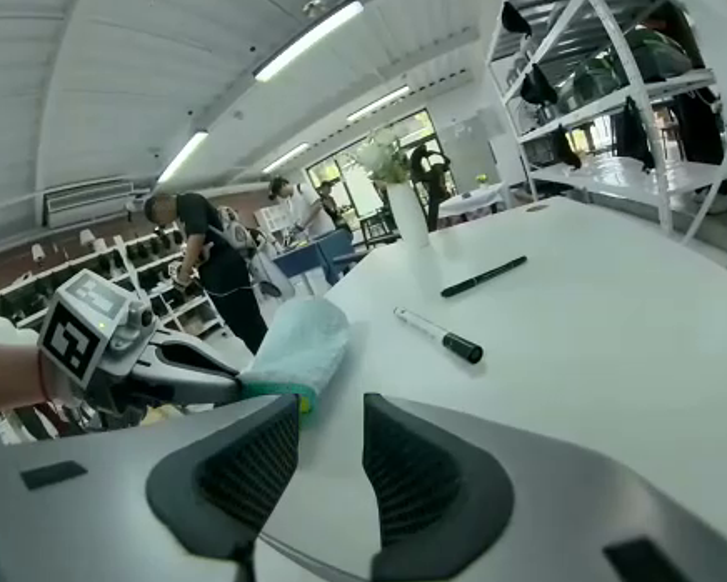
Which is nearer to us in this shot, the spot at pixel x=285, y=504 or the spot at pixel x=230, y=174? The spot at pixel x=285, y=504.
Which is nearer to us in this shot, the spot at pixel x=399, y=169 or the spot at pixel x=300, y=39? The spot at pixel x=399, y=169.
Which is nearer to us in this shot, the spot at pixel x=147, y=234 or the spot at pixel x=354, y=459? The spot at pixel x=354, y=459.
